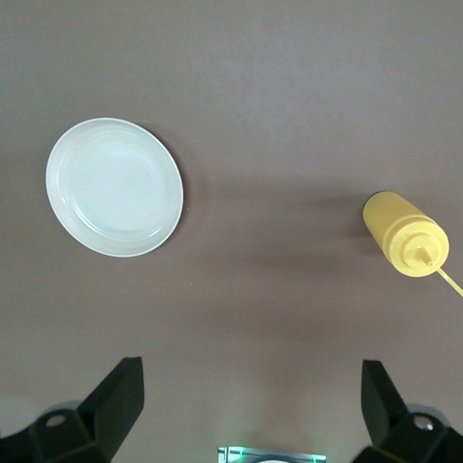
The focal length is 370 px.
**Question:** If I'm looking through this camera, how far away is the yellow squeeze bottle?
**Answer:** approximately 37.6 centimetres

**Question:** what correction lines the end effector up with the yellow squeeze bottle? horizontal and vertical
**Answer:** right 14.8 centimetres and up 2.4 centimetres

